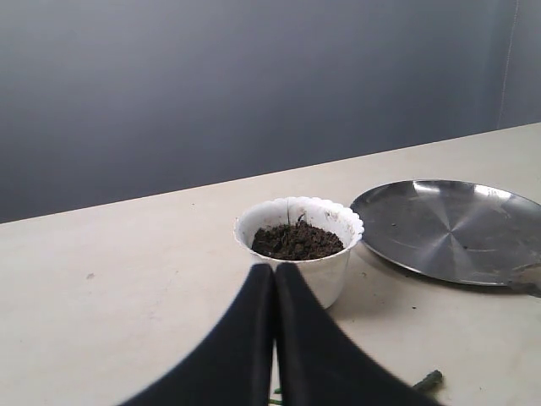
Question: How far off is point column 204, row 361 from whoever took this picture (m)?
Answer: 0.073 m

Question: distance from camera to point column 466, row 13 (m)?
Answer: 1.061 m

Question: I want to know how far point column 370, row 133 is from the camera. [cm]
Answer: 112.7 cm

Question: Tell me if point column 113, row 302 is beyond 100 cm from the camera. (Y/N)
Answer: N

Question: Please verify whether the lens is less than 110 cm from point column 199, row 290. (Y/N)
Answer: Y

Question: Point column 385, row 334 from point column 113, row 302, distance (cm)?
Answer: 28.4 cm

